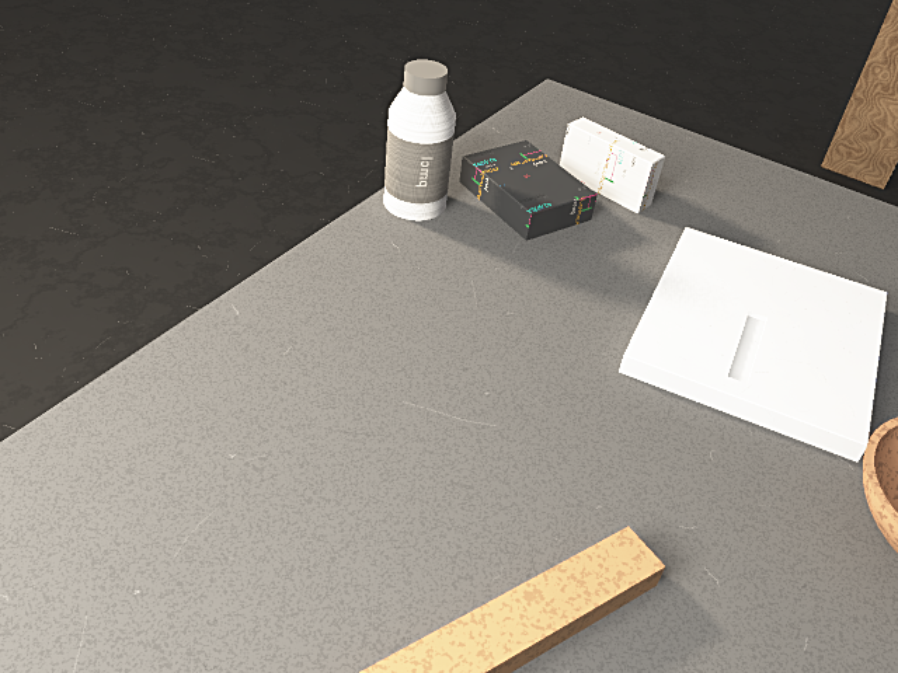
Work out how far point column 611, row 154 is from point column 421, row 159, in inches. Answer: about 6.4 inches
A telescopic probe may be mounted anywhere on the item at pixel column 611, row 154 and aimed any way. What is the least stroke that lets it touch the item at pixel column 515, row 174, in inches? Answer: about 0.8 inches
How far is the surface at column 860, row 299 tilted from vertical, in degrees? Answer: about 90 degrees
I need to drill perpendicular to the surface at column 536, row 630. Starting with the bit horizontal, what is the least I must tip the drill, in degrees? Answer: about 89 degrees
